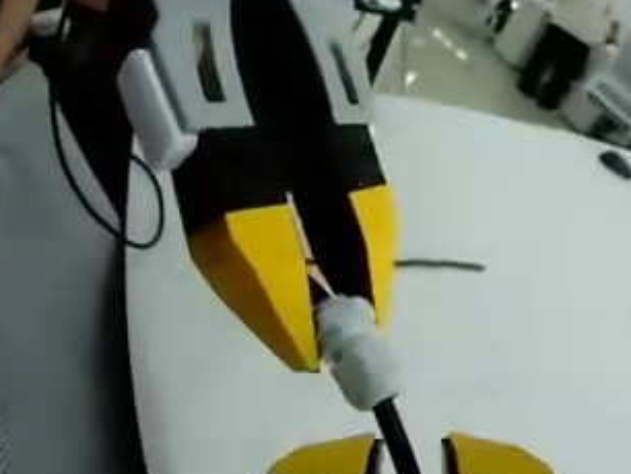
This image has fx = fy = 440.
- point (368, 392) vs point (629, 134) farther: point (629, 134)
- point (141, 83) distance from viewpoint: 103 millimetres
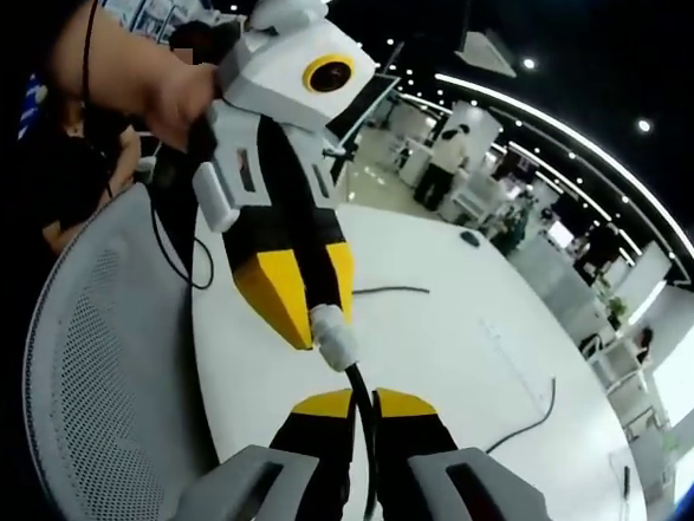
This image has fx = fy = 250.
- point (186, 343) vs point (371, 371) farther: point (371, 371)
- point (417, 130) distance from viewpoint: 4799 millimetres
